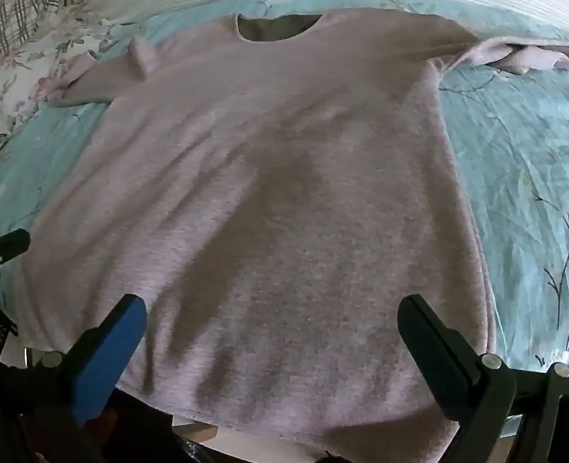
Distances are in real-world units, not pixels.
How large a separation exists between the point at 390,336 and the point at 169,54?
1.843ft

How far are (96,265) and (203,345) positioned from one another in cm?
13.5

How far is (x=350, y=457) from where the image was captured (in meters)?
0.156

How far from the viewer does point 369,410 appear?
14.4cm

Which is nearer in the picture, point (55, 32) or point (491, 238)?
point (491, 238)

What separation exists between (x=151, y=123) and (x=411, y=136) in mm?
308

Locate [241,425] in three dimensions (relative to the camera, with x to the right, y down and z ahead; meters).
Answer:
(-0.027, 0.133, 0.173)

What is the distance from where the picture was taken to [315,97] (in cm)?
31.1

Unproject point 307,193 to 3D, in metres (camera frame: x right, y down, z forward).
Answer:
(0.017, -0.029, 0.224)

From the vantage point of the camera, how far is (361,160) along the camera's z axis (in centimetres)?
22.6

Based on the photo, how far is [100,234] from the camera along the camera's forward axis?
0.254 meters

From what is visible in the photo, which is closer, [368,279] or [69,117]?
[368,279]

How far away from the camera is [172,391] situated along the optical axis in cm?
18.4

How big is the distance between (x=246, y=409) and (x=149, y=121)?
35.0cm

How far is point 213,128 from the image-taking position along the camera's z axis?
318mm

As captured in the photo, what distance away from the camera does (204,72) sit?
15.48 inches

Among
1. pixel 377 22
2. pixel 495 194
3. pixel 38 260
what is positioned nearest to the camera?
pixel 495 194
